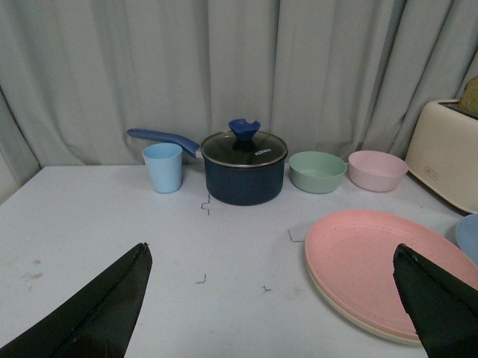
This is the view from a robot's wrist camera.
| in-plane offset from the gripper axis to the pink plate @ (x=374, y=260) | 7 inches right; 10 inches down. |
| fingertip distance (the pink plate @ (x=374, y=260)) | 16 inches. |
